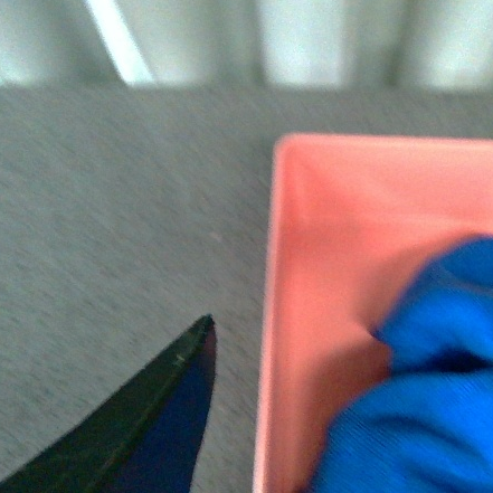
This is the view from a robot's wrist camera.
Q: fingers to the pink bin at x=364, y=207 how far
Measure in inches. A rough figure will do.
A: About 11 in
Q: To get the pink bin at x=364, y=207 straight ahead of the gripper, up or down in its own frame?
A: Down
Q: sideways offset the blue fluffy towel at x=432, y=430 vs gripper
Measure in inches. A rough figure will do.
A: Right: 2 in
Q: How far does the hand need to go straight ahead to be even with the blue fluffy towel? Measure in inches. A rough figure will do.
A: About 3 in
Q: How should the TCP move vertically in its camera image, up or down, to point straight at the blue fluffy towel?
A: Down
